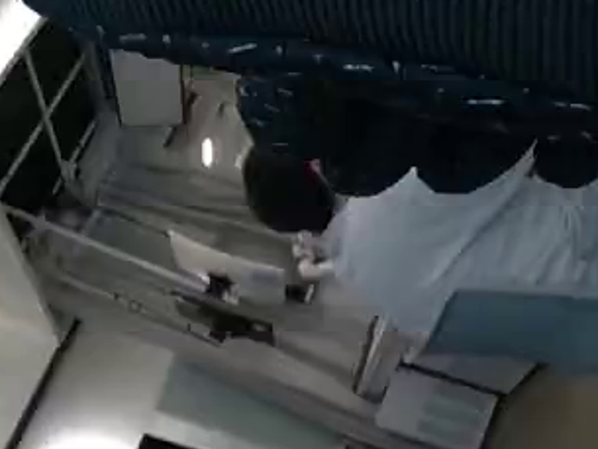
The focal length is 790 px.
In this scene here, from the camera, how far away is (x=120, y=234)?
4.723 meters

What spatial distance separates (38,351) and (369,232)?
11.777 feet

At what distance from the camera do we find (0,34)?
318.8cm

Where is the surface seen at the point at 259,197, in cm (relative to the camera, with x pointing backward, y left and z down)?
(-149.4, 7.1, -5.0)

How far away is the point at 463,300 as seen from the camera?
127.9 centimetres

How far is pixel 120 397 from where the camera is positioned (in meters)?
4.402

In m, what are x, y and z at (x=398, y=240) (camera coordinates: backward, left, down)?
(-1.322, -0.170, 0.027)

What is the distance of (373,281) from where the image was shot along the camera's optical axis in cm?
137.4

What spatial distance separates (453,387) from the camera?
3768 mm

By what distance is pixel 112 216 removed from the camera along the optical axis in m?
4.770

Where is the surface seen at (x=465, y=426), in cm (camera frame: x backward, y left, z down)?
(-374.6, -81.3, 98.4)

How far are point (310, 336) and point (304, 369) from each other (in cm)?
19.2

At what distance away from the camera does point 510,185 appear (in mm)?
1303

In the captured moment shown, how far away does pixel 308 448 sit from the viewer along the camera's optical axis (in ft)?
14.029

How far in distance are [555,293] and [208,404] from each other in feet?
11.100
